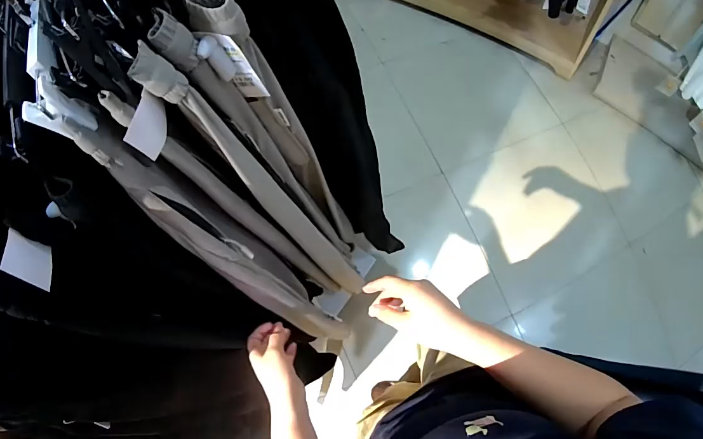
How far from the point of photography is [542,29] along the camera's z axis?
55.94 inches

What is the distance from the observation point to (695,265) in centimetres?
110.9

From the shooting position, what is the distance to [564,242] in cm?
133.3

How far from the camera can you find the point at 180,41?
0.772 feet

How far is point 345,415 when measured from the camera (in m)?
1.265

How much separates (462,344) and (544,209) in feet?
3.774

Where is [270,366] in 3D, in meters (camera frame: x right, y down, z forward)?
(-0.100, 0.180, 0.450)

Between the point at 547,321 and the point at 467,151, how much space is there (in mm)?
712

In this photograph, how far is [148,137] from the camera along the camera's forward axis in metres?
0.251

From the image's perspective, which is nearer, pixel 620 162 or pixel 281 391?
pixel 281 391

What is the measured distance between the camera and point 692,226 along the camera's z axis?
3.878ft

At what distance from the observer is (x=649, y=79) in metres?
1.227

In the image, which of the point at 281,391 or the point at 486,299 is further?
the point at 486,299

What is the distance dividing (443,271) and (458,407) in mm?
969

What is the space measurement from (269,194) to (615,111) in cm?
159.9

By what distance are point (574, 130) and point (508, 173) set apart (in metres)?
0.366

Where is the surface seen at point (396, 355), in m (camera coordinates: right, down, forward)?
(0.151, 0.467, 1.274)

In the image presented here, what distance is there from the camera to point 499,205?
1.374 meters

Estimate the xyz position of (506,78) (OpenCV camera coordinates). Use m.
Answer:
(0.641, -0.585, 1.451)

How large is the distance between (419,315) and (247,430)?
43.3cm
